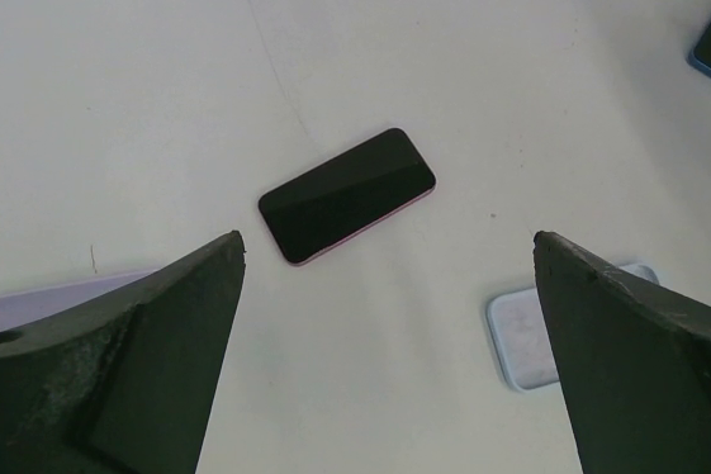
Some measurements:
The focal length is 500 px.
Edge to edge, how wide is the phone located at (333, 202)? Use a full sentence. The phone located at (333, 202) has a width of 0.070 m.
Give me a length estimate for the phone located at (333, 202). Use a full sentence. Based on the photo, the length of the phone located at (333, 202) is estimated at 0.147 m.
What's the camera depth reading for the phone located at (333, 202)? Use a full sentence. The depth at the phone located at (333, 202) is 0.429 m.
